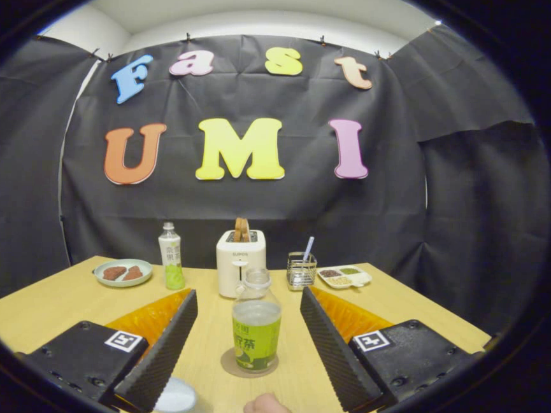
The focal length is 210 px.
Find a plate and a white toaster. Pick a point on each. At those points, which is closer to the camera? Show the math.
Plate: at (128, 262), depth ≈ 63.6 cm
White toaster: at (241, 256), depth ≈ 46.7 cm
Depths: 46.7 < 63.6
Closer: white toaster
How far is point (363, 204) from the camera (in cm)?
76.5
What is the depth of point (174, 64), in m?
0.732
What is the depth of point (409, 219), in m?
0.737
